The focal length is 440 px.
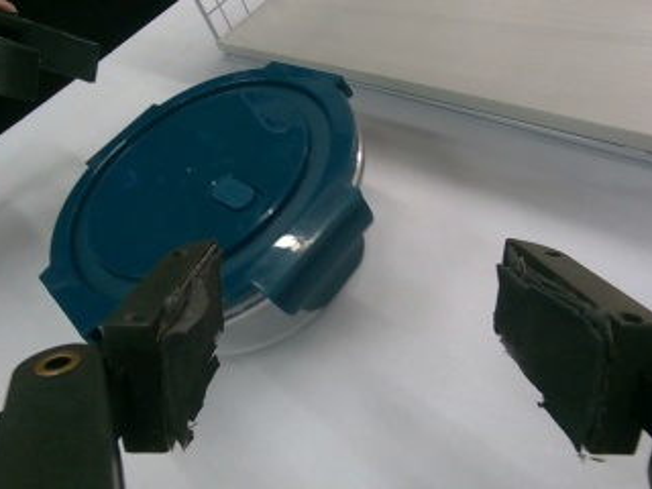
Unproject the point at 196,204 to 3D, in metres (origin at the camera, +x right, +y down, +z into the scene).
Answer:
(-0.053, -0.016, 0.181)

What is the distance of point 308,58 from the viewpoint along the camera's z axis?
322mm

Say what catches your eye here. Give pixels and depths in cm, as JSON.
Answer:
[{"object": "lid", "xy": [221, 194], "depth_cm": 17.7}]

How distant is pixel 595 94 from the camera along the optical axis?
8.50 inches

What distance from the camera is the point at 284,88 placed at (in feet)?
0.686

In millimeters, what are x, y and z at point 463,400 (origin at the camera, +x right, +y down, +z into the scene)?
(53, 60, 170)

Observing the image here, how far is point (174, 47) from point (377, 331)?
37.2 centimetres

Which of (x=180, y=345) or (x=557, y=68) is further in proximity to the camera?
(x=557, y=68)

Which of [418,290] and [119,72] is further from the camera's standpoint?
[119,72]

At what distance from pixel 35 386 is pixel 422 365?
0.149 meters

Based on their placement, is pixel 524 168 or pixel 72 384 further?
pixel 524 168

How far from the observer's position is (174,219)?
0.595 feet

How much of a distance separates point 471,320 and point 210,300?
13.1cm

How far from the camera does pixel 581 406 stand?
0.075 m

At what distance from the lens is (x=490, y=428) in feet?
0.530

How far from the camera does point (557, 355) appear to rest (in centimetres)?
8.1

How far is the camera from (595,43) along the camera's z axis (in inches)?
9.28

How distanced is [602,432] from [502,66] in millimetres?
228
